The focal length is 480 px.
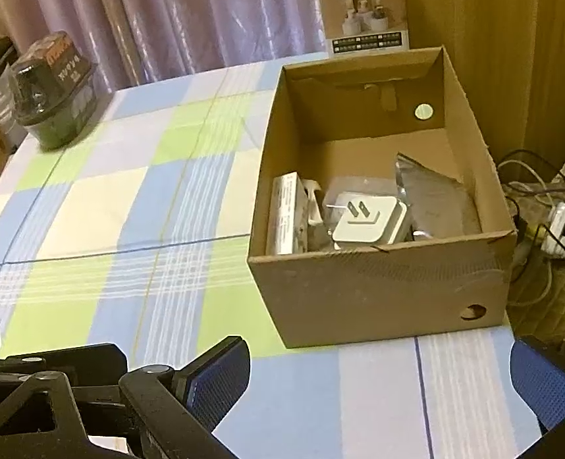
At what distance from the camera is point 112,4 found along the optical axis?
155.6 centimetres

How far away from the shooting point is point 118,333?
0.541m

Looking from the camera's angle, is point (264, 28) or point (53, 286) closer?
point (53, 286)

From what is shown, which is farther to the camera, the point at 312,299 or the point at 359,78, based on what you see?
the point at 359,78

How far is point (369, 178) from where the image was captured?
2.061 ft

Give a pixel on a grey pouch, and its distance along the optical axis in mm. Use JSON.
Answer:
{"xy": [436, 197], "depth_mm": 507}

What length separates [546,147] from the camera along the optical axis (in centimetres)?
104.3

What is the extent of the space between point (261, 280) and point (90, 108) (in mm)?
694

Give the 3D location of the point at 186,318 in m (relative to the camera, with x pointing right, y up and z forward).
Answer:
(-0.108, -0.097, 0.536)

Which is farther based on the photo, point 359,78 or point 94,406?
point 359,78

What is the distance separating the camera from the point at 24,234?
27.97 inches

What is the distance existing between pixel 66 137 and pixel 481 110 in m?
0.851

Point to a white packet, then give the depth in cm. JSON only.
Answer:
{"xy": [285, 220], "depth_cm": 46.4}

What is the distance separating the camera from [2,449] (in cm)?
6.2

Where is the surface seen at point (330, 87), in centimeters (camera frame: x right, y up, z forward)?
(6.0, 18.8, 63.1)

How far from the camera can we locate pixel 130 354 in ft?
1.693

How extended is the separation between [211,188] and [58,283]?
0.828ft

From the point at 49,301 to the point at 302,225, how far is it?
1.201 feet

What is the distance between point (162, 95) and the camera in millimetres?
909
